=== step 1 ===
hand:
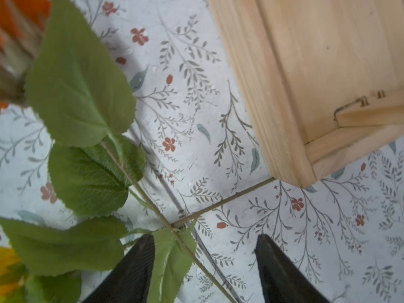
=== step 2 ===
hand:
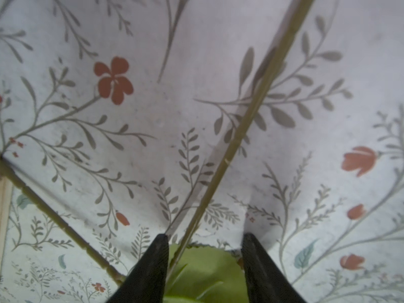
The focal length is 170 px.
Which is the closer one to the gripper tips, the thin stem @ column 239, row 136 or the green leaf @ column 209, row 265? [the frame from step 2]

the green leaf

